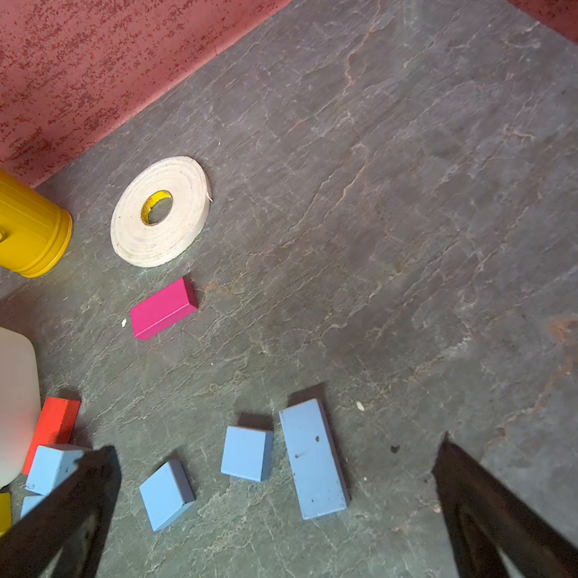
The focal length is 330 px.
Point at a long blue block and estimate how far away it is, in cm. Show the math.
Location: (322, 492)
Edge pixels: (290, 465), (335, 452)
Size in pixels = √((335 - 290)² + (465 - 452)²) = 47 px
Real size ≈ 3.0 cm
Depth = focal length × real size / size in pixels = 330 × 3.0 / 47 = 21.1 cm
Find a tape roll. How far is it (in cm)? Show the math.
Location: (145, 243)
Edge pixels: (119, 255), (203, 170)
Size in pixels = √((203 - 119)² + (255 - 170)²) = 120 px
Real size ≈ 12.1 cm
Depth = focal length × real size / size in pixels = 330 × 12.1 / 120 = 33.3 cm
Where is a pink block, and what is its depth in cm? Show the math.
Location: (171, 306)
Edge pixels: (133, 328), (193, 291)
Size in pixels = √((193 - 133)² + (328 - 291)²) = 70 px
Real size ≈ 6.4 cm
Depth = focal length × real size / size in pixels = 330 × 6.4 / 70 = 30.2 cm
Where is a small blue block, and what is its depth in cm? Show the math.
Location: (168, 496)
Edge pixels: (144, 503), (189, 485)
Size in pixels = √((189 - 144)² + (503 - 485)²) = 48 px
Real size ≈ 3.5 cm
Depth = focal length × real size / size in pixels = 330 × 3.5 / 48 = 24.1 cm
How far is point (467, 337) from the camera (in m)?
0.21
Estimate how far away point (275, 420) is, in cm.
23.6
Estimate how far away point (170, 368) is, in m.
0.28
